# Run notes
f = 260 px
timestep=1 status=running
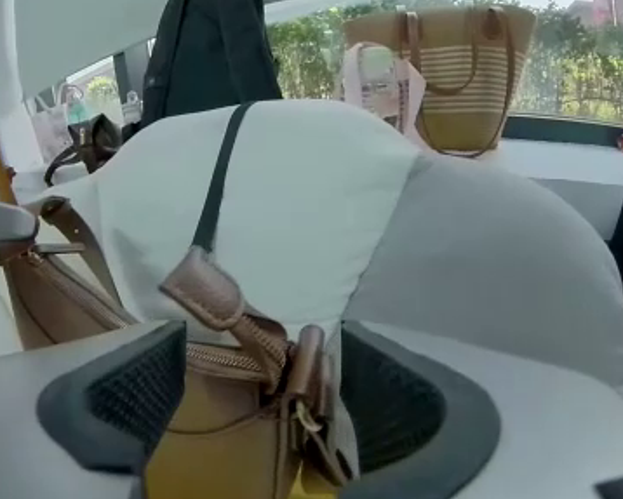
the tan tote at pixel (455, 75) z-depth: 357 millimeters.
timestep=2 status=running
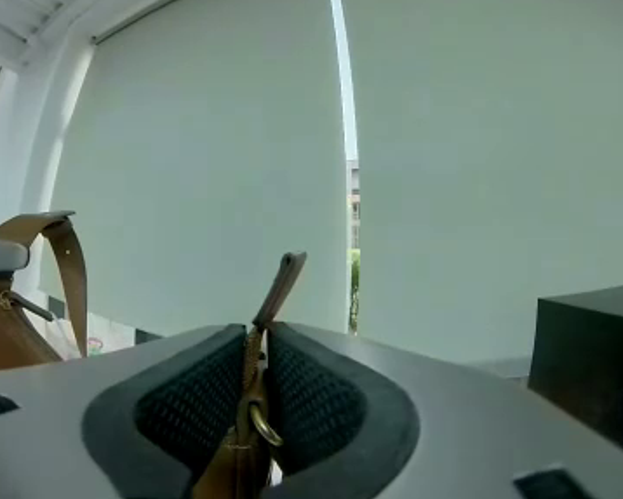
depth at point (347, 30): 721 millimeters.
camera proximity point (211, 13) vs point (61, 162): Point (211, 13).
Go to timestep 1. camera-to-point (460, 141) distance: 420 millimeters.
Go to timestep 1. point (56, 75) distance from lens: 600 millimeters.
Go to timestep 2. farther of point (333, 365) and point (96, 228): Point (96, 228).
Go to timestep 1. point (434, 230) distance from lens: 220 millimeters.
